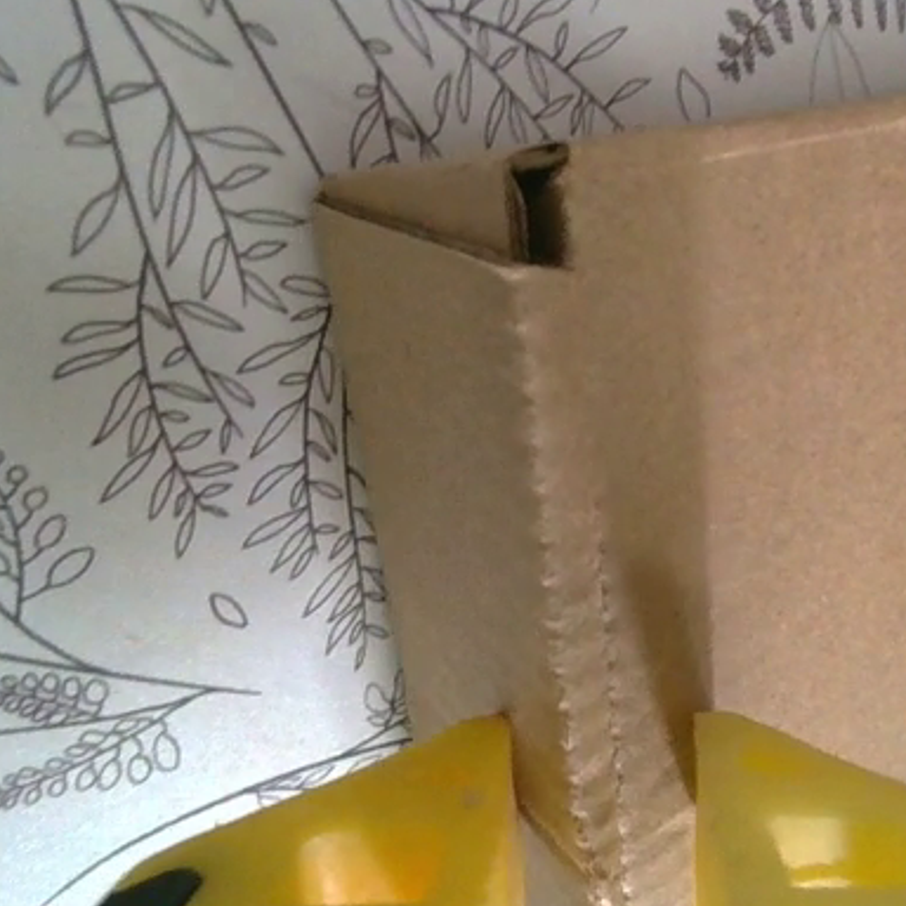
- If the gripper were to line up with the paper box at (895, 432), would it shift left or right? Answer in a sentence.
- Measured against the claw, the paper box at (895, 432) lies right.
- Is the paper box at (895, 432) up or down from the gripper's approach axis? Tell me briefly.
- You'd move up.
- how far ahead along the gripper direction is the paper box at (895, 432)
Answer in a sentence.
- For the fingertips to be even with the paper box at (895, 432), the arm must advance 0.9 in.
